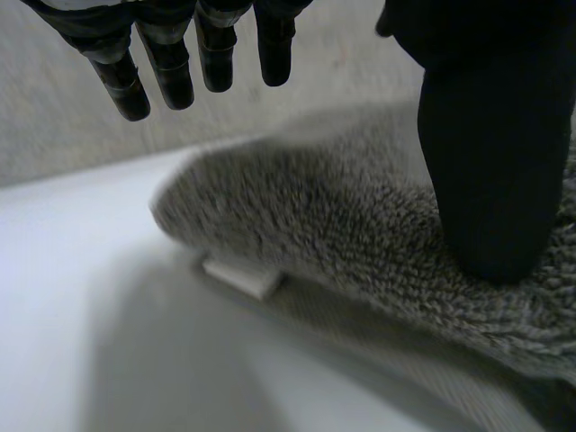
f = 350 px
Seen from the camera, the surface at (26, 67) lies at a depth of 495 mm.
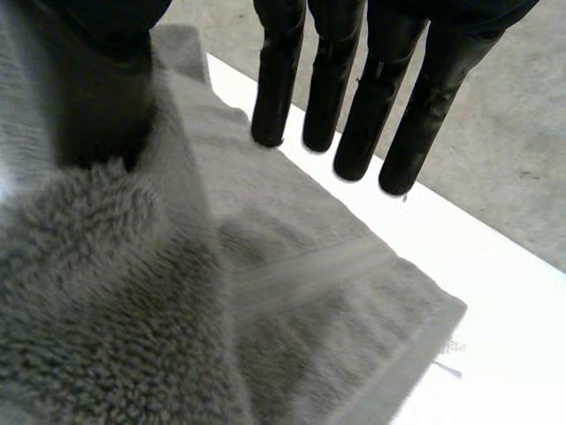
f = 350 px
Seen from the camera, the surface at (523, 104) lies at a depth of 564 mm.
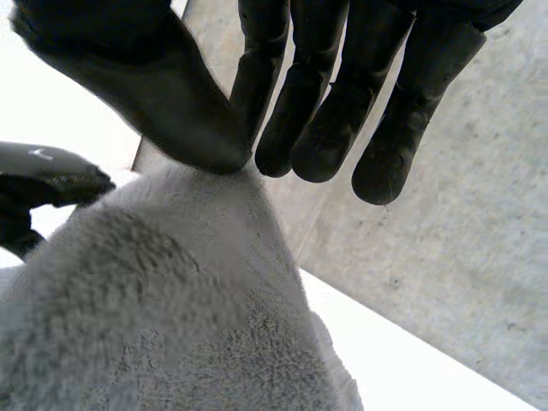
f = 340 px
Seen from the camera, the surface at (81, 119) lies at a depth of 826 mm.
